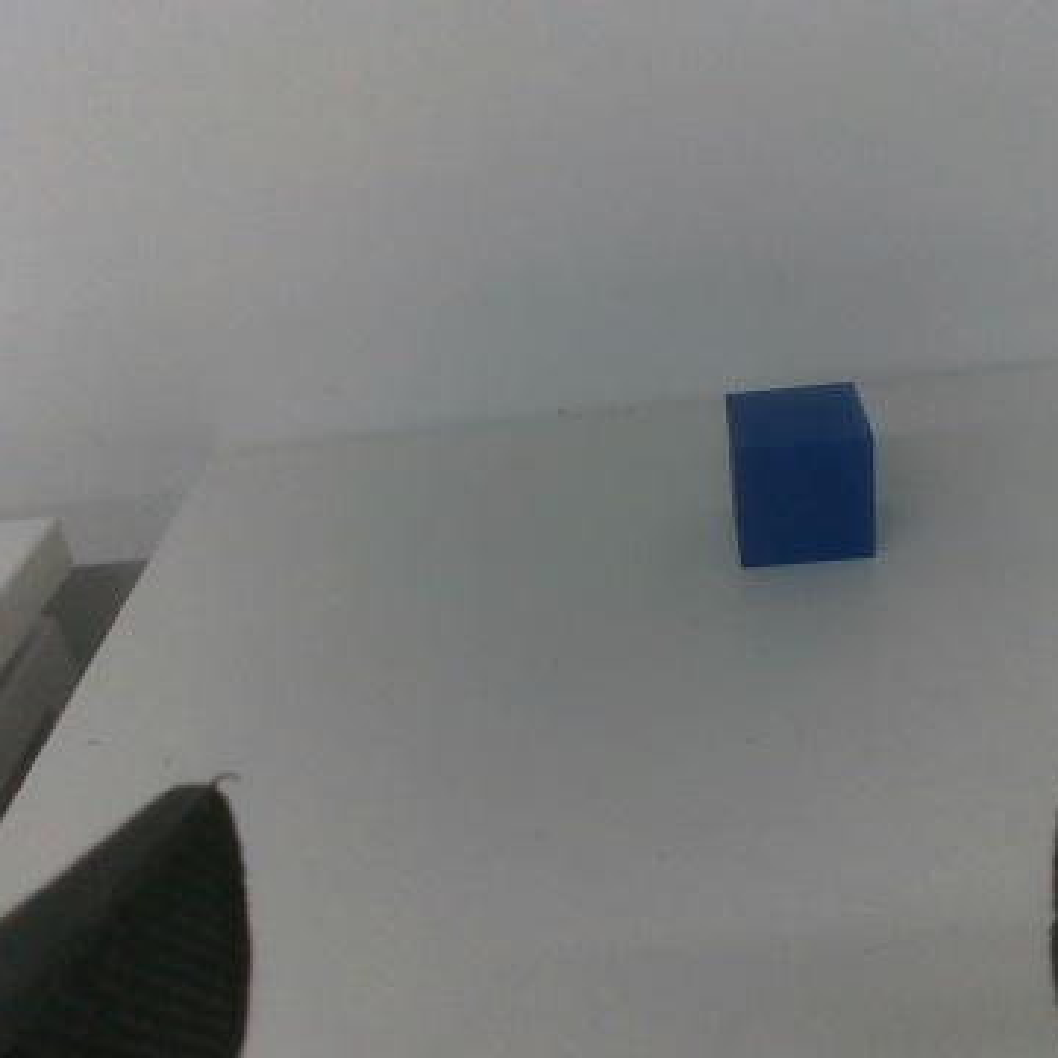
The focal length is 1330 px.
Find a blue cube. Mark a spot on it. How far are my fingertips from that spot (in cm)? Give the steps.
Where the fingertips would meet: at (661, 855), depth ≈ 11.9 cm
Blue cube: at (800, 477), depth ≈ 49.1 cm
Forward = object depth − fingertip depth = 49.1 − 11.9 = 37.2 cm
Right of the fingertips ≈ 6.3 cm
Down from the fingertips ≈ -5.0 cm
Total distance = √(forward² + right² + down²) = √(37.2² + 6.3² + (-5.0)²) = 38.1 cm
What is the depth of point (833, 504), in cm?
49.8
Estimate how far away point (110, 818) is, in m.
0.433
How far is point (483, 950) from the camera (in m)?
0.366
